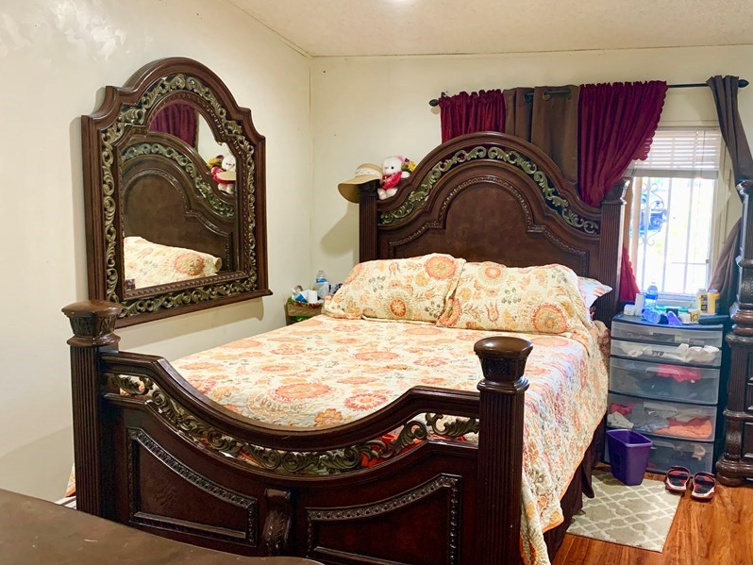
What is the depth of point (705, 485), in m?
3.611
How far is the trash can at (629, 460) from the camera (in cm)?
371.9
